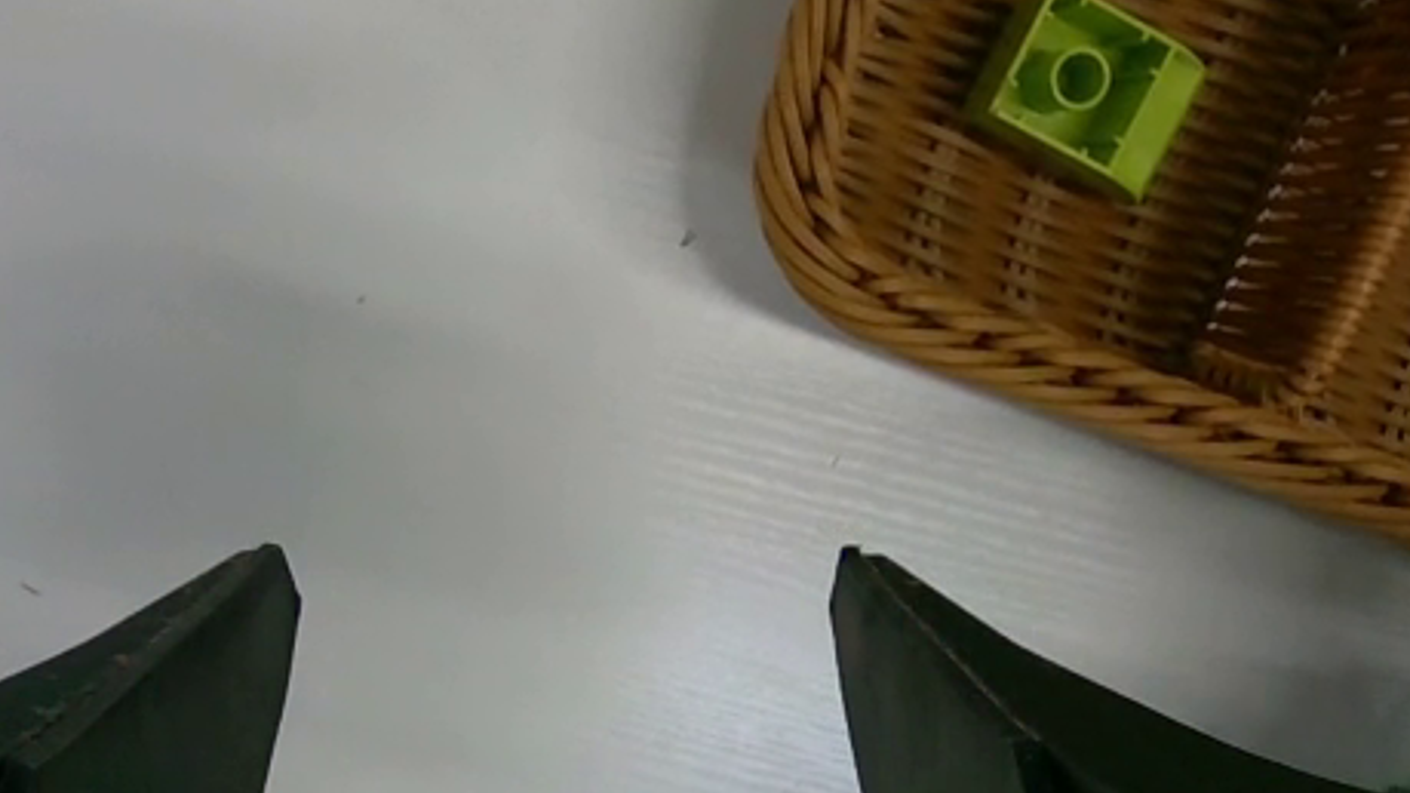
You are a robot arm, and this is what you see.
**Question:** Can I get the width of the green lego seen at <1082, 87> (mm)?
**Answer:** It's about 45 mm across.

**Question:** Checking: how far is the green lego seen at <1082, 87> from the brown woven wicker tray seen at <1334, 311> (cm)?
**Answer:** The distance is about 7.1 cm.

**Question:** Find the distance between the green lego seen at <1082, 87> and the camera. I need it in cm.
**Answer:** Roughly 26.5 cm from the viewpoint.

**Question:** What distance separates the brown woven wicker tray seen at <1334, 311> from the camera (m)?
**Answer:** Roughly 0.240 m from the viewpoint.

